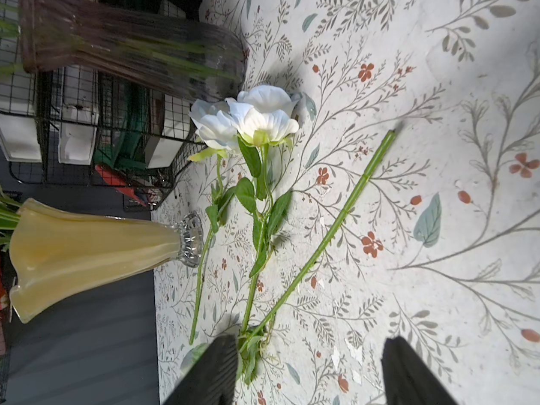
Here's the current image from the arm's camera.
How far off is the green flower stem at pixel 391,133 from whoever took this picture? The camera is 20.4 cm from the green flower stem at pixel 391,133.
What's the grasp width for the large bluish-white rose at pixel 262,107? Close to 6.2 cm.
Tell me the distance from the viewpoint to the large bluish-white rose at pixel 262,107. Looks like 26.8 cm.
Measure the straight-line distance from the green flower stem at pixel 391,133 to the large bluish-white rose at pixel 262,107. Roughly 12.5 cm in a straight line.
